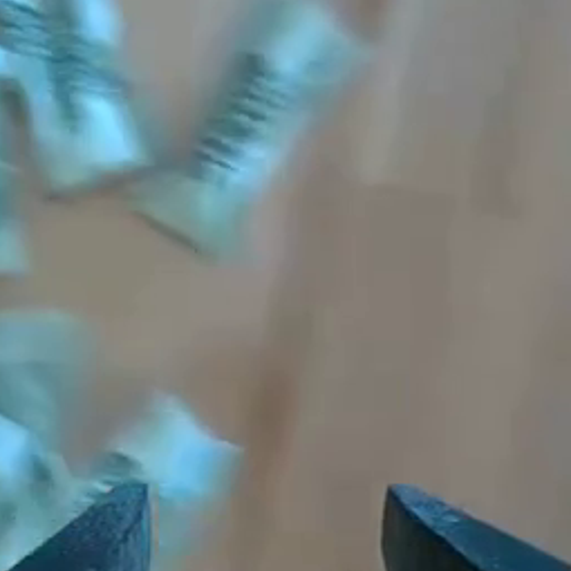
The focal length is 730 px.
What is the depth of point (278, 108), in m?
0.171
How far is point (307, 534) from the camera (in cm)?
17.2
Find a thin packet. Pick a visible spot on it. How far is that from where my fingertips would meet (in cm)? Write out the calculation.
Where the fingertips would meet: at (275, 511), depth ≈ 10.9 cm
Thin packet: at (57, 16), depth ≈ 16.9 cm
Forward = object depth - fingertip depth = 16.9 - 10.9 = 6.0 cm
Right of the fingertips ≈ -4.5 cm
Down from the fingertips ≈ -10.5 cm
Total distance = sqrt(forward^2 + right^2 + down^2) = sqrt(6.0^2 + (-4.5)^2 + (-10.5)^2) = 12.9 cm
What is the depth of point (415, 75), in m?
0.174
